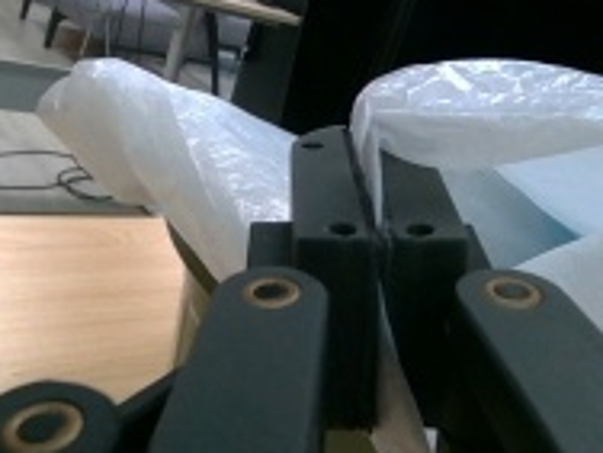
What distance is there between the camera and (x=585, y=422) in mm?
60

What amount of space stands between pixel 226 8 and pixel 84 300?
135.5 cm

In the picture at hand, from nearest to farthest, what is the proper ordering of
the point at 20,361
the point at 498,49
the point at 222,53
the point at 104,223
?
1. the point at 20,361
2. the point at 104,223
3. the point at 498,49
4. the point at 222,53

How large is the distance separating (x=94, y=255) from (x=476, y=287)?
537 mm

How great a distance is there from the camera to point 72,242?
23.22 inches

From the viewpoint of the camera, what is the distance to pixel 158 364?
47.1cm

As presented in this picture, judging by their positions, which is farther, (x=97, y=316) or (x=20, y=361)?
(x=97, y=316)

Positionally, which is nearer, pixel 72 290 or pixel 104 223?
pixel 72 290

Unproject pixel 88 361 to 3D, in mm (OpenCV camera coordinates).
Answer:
(-136, 86, 450)

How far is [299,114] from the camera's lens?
1956mm

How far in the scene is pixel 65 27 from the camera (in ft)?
13.074

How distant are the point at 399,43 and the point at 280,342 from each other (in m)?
1.697

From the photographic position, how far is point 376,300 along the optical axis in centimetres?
8.8

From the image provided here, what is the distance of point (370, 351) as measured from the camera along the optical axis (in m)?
0.089

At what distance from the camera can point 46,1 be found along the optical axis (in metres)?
4.105

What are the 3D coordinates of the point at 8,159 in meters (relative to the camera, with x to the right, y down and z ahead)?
(-0.956, -0.221, 2.274)

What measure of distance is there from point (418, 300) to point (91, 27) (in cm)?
343.3

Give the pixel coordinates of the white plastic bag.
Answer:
(594, 168)
